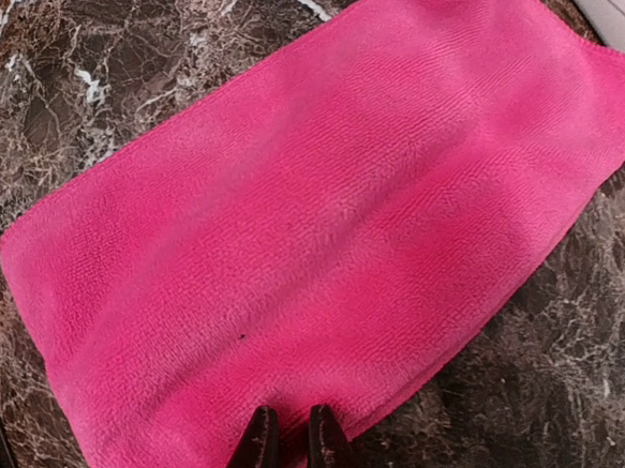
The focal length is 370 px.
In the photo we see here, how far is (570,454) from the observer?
116 mm

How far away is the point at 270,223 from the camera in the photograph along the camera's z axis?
11.0 cm

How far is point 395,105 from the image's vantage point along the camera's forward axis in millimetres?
124

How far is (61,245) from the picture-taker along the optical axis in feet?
0.354

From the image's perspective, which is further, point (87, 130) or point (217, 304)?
point (87, 130)

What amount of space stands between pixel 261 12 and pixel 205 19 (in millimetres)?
27

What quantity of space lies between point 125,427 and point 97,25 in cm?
18.9

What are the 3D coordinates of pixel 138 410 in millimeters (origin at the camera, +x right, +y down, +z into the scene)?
(-51, 53, 92)

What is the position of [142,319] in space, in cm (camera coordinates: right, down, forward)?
(-5.1, 2.6, 10.0)

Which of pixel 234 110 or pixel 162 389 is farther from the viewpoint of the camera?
pixel 234 110

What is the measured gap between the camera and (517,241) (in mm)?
116

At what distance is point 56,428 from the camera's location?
0.105 meters

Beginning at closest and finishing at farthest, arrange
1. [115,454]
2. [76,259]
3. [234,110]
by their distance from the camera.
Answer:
[115,454] < [76,259] < [234,110]

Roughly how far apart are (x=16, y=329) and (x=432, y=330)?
0.517ft

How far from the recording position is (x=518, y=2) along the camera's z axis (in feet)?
0.502

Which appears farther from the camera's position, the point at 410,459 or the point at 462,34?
the point at 462,34

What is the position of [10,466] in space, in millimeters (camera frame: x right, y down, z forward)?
(-128, 101, 97)

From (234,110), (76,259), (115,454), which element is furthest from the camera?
(234,110)

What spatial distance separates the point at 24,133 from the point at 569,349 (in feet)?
0.876

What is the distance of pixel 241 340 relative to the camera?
0.334 ft

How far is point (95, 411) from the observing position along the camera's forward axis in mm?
90

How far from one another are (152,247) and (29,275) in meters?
0.052

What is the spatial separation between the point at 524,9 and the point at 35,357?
0.288m
